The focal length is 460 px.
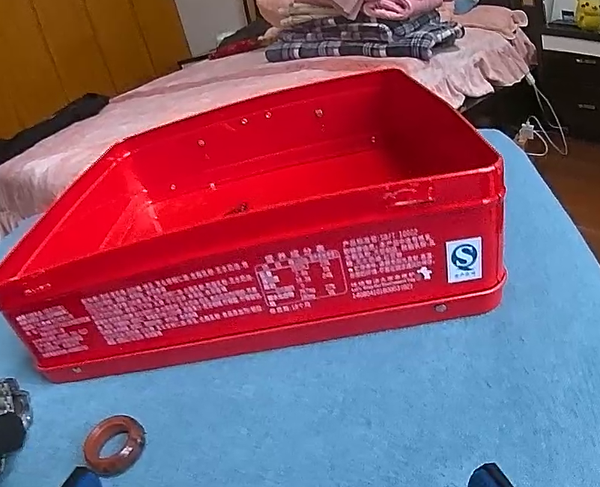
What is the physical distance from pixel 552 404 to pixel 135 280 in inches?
6.71

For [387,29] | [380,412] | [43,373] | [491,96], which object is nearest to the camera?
[380,412]

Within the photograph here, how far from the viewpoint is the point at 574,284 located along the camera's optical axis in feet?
0.64

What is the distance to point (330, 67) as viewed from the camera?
1.19 m

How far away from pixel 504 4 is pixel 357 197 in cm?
222.5

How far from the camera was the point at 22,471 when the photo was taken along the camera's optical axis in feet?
0.55

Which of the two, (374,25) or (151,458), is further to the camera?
(374,25)

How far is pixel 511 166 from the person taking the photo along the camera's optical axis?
32.4 centimetres

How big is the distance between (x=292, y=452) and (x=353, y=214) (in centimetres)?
8.9

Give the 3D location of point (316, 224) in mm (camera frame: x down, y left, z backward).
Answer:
(-7, -6, -171)

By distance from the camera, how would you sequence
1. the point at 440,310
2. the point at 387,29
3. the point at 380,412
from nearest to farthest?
the point at 380,412, the point at 440,310, the point at 387,29

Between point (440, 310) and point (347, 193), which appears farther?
point (440, 310)

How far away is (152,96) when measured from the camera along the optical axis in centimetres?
155.7

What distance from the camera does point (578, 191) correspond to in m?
1.30

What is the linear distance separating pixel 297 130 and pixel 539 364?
27.5cm

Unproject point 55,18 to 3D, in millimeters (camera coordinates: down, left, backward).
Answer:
(-1729, 1696, -2709)

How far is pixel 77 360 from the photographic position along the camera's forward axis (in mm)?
207

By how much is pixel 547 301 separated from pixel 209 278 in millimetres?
150

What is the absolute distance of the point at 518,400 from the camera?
148 mm

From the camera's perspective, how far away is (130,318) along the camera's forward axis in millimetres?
192

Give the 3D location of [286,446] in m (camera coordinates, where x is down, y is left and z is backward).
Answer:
(0.073, 0.005, -0.155)

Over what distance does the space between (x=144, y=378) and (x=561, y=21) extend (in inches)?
88.03

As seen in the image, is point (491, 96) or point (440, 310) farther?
point (491, 96)
